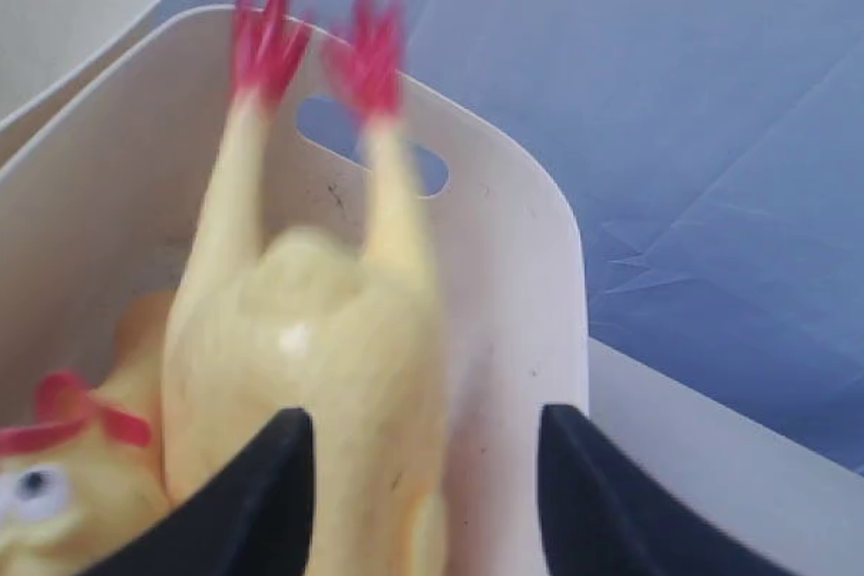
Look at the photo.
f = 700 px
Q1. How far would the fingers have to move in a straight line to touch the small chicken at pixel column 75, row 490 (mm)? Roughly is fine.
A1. 90

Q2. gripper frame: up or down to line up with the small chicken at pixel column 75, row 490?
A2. down

